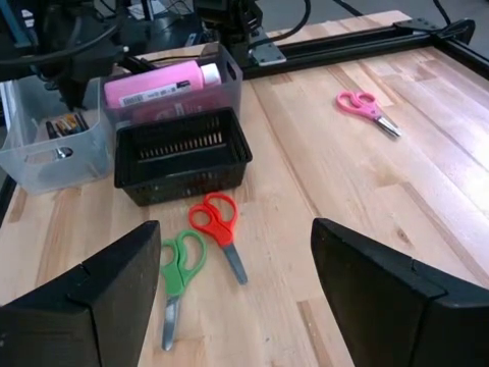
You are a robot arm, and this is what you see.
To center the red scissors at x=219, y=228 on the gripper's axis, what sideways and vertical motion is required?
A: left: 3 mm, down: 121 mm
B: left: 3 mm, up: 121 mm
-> A
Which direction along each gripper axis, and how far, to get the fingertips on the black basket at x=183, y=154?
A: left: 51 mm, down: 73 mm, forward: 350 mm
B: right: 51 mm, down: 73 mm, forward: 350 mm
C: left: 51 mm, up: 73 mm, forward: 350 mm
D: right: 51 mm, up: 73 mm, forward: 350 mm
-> A
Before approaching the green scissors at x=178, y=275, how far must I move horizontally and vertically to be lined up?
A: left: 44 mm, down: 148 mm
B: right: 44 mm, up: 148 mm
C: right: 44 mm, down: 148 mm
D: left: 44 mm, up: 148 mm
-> A
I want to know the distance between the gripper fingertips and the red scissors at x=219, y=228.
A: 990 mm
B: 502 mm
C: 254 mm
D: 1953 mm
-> C
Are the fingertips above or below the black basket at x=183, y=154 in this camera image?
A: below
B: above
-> A
